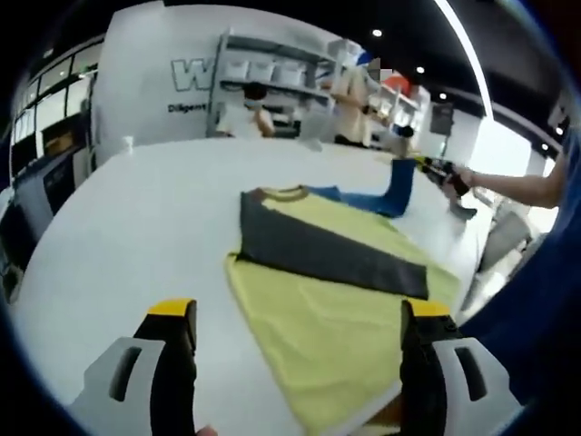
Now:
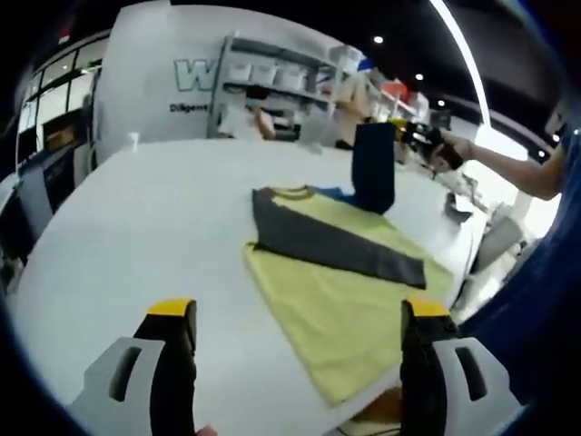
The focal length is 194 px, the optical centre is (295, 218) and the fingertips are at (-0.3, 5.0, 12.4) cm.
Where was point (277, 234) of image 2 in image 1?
[263, 243]
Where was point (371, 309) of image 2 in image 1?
[364, 327]
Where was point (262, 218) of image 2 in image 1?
[249, 224]
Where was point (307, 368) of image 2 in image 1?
[284, 394]
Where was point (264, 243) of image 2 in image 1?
[248, 254]
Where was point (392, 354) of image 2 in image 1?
[384, 378]
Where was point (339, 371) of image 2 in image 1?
[321, 398]
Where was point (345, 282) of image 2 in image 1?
[336, 295]
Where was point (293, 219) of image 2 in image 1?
[283, 224]
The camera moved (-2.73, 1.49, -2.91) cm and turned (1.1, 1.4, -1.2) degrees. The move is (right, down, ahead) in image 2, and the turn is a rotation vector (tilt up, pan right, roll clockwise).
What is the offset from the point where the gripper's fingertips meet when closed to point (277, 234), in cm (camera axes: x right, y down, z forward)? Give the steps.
Same point in image 1: (263, 243)
Lens distortion: small
Without the rotation = (263, 243) rotated by (-1.1, -1.4, 1.2) degrees = (257, 246)
Disparity in x = 257 - 277 = -20 px
Pixels from centre = 257 - 295 = -38 px
Depth = (focal length · move right - pixels from centre · move ahead) / disparity = (194 · (-2.73) - (-38) · (-2.91)) / (-20) = (-529.62 - 110.58) / (-20) = -640.2 / (-20) = 32.0 cm
Right of the camera = (x - centre x) · depth / focal length = (277 - 295) · 32.0 / 194 = -3.0 cm
Down from the camera = (y - centre y) · depth / focal length = (234 - 218) · 32.0 / 194 = 2.6 cm
Offset = (right, down, depth) - fingertips = (-3.0, 2.6, 32.0) - (-0.3, 5.0, 12.4) = (-2.7, -2.4, 19.6) cm
Between the fingers? no
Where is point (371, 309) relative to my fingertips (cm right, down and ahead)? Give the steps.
Same point in image 1: (364, 327)
Lens distortion: too large to triangulate
Depth by eye ≈ 22.7 cm
Right of the camera ≈ 10.4 cm
Down from the camera ≈ 12.2 cm
Offset = (right, down, depth) - fingertips = (10.4, 12.2, 22.7) - (-0.3, 5.0, 12.4) = (10.7, 7.2, 10.3) cm
Between the fingers? no
